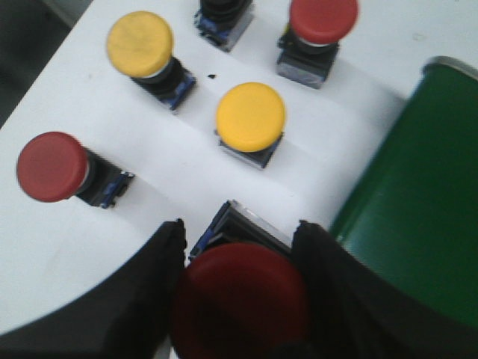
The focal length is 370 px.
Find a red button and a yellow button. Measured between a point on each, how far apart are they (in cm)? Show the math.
Red button: at (240, 300), depth: about 9.9 cm
Yellow button: at (250, 118), depth: about 21.5 cm
Difference across the image: about 6.3 cm
Depth difference = 21.5 - 9.9 = 11.6 cm
Distance = sqrt(difference across the image^2 + depth difference^2) = sqrt(6.3^2 + 11.6^2) = 13.2 cm
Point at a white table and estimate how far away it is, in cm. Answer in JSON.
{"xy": [172, 164], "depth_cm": 27.5}
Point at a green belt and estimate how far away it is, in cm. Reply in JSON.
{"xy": [419, 186], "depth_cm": 21.0}
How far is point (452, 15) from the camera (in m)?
0.296
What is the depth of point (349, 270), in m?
0.088
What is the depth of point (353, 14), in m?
0.227
